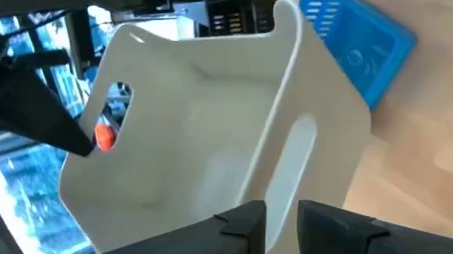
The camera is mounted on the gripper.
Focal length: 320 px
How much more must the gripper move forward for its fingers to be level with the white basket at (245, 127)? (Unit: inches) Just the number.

6.5

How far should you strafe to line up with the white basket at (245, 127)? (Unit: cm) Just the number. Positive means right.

-1.6

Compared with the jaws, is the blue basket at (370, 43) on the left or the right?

right

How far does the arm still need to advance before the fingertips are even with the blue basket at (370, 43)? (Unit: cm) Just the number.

26.1

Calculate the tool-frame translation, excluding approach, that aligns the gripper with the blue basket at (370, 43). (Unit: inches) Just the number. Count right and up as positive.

4.4, 2.2

